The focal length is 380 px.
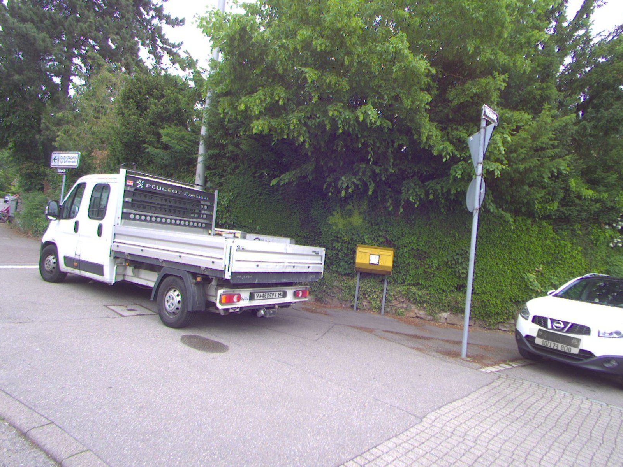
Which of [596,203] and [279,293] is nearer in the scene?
[279,293]

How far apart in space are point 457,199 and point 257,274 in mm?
5303

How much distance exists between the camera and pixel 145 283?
21.6ft

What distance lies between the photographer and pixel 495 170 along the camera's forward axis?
6.49 m

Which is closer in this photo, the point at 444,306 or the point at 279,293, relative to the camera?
the point at 279,293

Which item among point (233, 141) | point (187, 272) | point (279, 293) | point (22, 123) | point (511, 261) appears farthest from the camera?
point (22, 123)

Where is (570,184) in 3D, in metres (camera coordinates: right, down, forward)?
(5.79, -1.06, 8.25)

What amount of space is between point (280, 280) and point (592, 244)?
26.7ft

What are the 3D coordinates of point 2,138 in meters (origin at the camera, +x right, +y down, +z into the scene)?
(-13.44, -3.96, 17.84)

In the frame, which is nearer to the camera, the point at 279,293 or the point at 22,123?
the point at 279,293

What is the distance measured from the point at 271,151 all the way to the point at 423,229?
392 centimetres

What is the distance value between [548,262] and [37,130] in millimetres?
19655

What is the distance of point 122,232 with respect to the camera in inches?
252

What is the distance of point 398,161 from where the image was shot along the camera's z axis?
321 inches

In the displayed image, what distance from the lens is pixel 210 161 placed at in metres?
9.96

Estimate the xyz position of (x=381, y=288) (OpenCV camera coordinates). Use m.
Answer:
(1.65, 1.24, 8.91)

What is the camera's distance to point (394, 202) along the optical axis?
8.92m

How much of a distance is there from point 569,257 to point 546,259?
1.99ft

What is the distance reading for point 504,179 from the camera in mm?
7554

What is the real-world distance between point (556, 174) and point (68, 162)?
14.7 metres

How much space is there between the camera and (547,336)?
5.51 m

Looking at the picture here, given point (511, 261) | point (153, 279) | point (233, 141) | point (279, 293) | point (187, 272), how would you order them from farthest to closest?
point (233, 141), point (511, 261), point (153, 279), point (279, 293), point (187, 272)

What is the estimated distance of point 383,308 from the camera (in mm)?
8832
